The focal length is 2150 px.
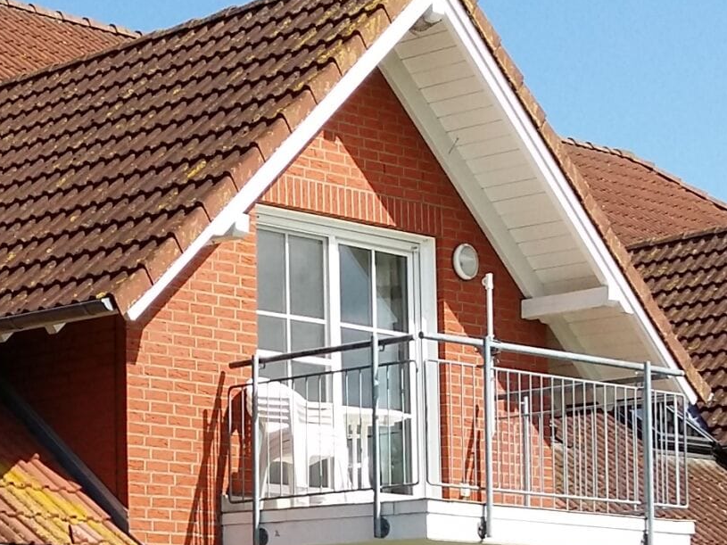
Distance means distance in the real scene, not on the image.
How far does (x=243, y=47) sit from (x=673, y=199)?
392 inches

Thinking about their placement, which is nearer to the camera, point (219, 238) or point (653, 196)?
point (219, 238)

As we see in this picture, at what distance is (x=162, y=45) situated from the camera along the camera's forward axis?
14.2 m

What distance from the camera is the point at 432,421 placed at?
1401cm

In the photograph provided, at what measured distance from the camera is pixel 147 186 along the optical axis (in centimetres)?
1231

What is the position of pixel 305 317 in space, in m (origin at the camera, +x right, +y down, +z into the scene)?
(-0.36, 0.28, 13.46)

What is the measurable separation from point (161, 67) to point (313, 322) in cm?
195

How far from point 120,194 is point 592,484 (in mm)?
4230

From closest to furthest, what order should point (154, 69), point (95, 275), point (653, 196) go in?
point (95, 275) < point (154, 69) < point (653, 196)

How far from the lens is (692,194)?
76.0 feet

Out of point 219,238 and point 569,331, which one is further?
point 569,331

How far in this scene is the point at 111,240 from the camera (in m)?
11.9

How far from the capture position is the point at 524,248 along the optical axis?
14.7 meters

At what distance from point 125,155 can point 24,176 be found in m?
0.78

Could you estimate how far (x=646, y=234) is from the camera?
68.6 feet

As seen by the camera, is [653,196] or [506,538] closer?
[506,538]

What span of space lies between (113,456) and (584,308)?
3909mm

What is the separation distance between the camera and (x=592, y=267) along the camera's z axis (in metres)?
14.4

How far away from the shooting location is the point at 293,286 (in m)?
13.5

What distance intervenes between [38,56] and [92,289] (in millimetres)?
6133

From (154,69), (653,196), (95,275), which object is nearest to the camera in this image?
(95,275)

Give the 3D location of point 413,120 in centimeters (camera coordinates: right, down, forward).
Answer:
(33, -101, 1429)

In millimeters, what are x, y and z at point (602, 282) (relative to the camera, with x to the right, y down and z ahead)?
(1598, 66, 14407)
